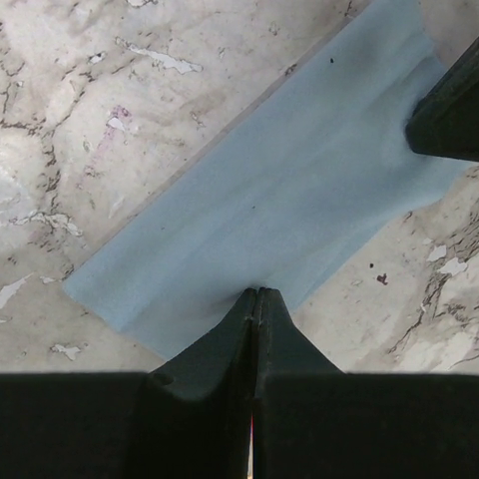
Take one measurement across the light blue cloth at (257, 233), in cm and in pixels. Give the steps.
Physical size: about 13.8 cm
Edges: (139, 341), (443, 66)
Size in the image = sqrt((443 - 139)^2 + (341 - 66)^2) = 410 px
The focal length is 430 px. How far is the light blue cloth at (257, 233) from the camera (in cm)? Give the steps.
Depth = focal length * physical size / size in the image = 430 * 13.8 / 410 = 14.5 cm
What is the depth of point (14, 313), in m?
0.13
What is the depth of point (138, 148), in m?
0.13
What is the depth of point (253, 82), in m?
0.13
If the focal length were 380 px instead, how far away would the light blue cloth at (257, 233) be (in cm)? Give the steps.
Depth = focal length * physical size / size in the image = 380 * 13.8 / 410 = 12.8 cm
